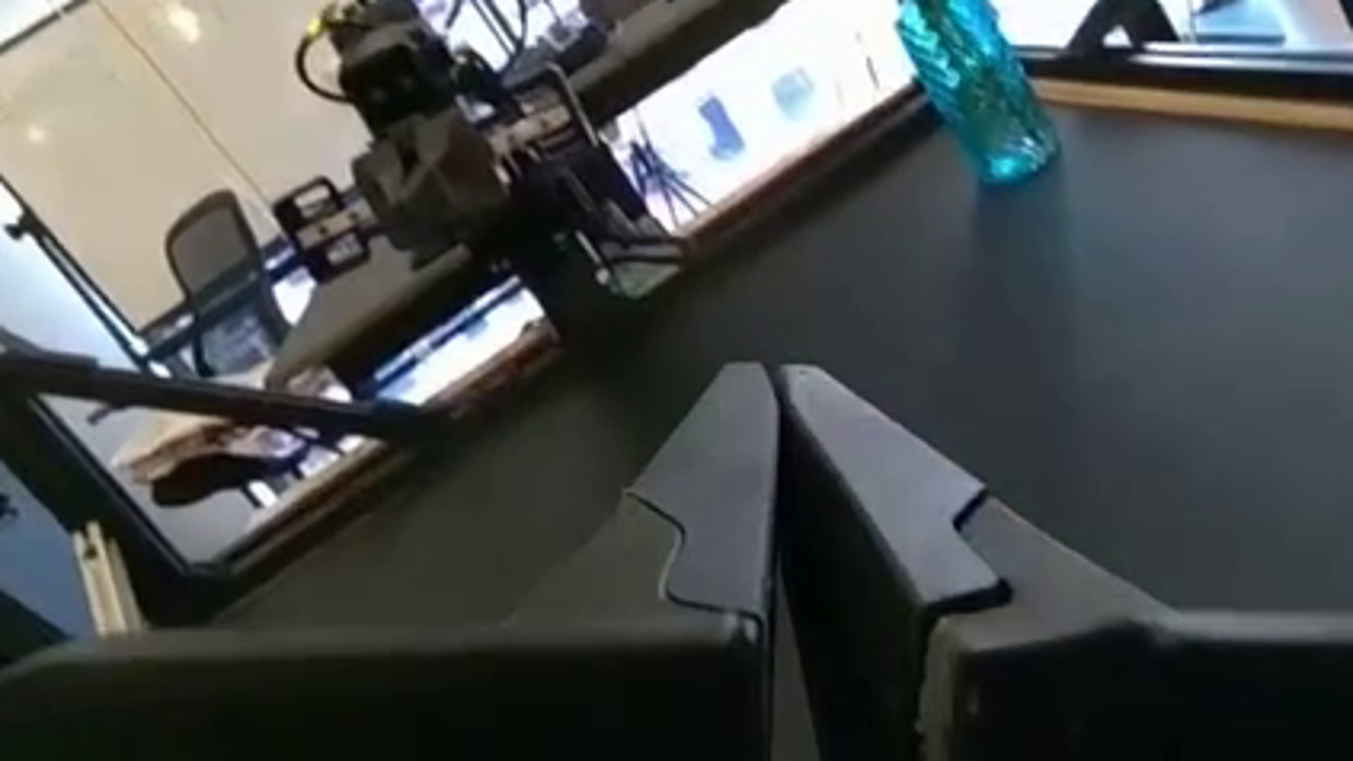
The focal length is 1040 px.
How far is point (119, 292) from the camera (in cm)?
303.2
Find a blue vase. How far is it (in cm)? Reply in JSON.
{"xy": [967, 65], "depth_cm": 60.3}
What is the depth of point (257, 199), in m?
3.120
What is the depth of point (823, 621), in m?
0.085
